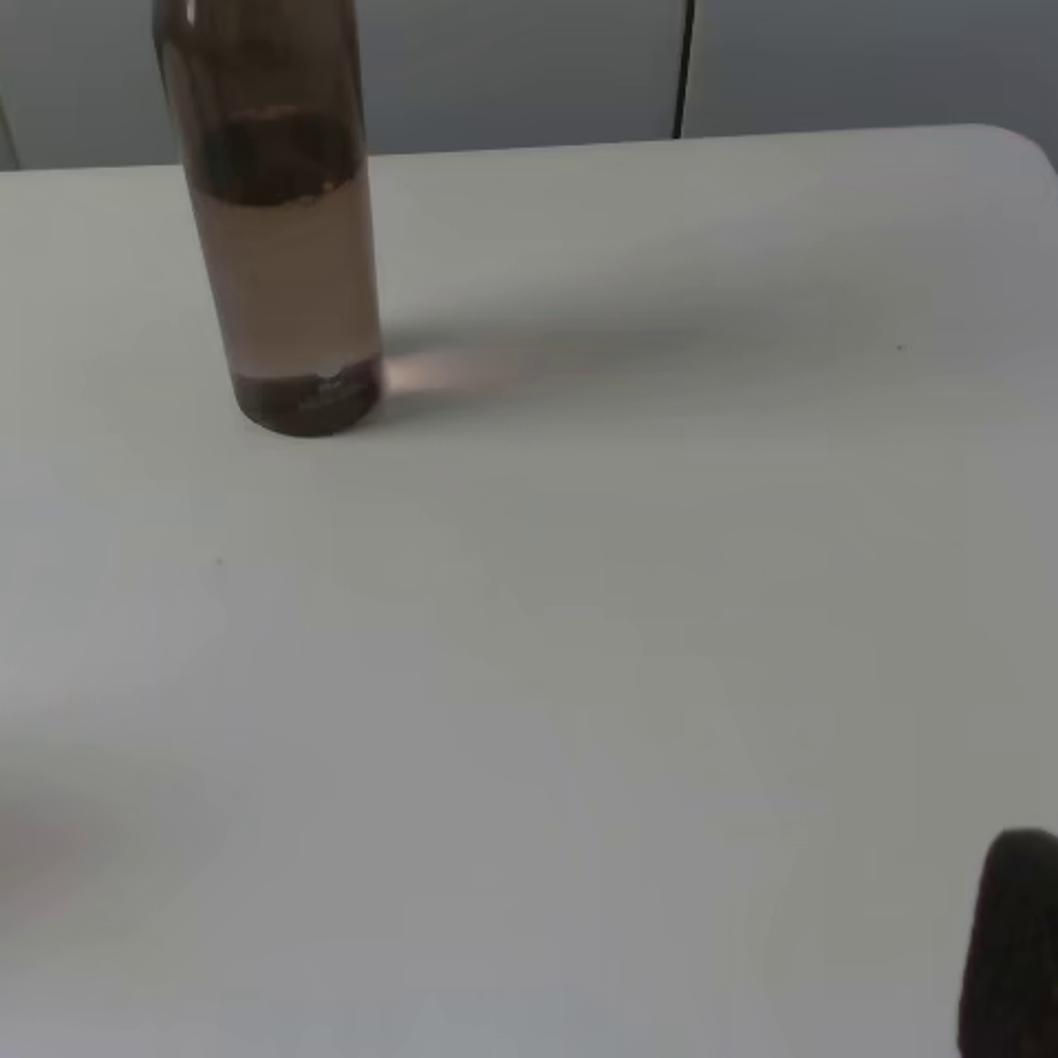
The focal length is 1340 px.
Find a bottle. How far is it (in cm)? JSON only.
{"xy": [276, 245], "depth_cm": 47.8}
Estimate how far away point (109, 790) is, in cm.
42.9
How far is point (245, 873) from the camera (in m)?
0.407
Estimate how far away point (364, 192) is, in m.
0.492
